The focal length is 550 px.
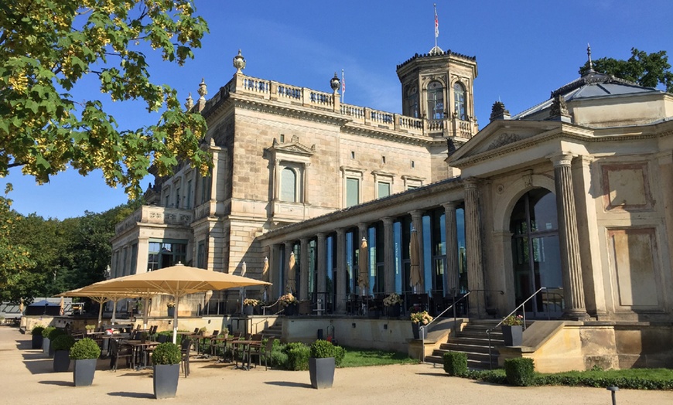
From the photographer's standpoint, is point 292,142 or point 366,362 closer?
point 366,362

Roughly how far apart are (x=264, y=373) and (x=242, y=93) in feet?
77.4

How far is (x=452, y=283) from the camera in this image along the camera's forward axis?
20281 mm

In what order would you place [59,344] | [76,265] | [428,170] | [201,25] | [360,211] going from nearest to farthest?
[201,25] → [59,344] → [360,211] → [428,170] → [76,265]

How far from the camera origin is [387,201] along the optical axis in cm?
2461

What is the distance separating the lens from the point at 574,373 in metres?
13.4

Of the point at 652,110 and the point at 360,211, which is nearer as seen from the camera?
the point at 652,110

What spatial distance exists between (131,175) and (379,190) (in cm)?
3133

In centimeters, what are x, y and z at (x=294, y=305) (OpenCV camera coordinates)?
(-199, 489, 2586)

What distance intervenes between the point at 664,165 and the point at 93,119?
15.0 meters

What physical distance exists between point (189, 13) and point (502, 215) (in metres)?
12.2

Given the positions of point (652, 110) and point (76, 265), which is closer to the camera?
point (652, 110)

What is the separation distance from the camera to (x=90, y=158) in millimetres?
8727

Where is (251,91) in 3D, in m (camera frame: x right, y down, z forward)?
(-5.56, -7.22, 35.53)

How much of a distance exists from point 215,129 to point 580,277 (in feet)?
93.5

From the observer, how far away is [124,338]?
18797mm

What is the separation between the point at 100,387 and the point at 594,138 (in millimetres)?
14949

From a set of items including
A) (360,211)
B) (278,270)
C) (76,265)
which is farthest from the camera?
(76,265)

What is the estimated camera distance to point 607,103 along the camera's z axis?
55.2 feet

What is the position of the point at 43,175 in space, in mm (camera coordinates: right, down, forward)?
(-4671, -426, 8719)

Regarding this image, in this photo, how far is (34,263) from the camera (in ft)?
93.5

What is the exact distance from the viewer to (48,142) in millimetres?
8336

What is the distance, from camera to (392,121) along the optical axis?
41844 mm
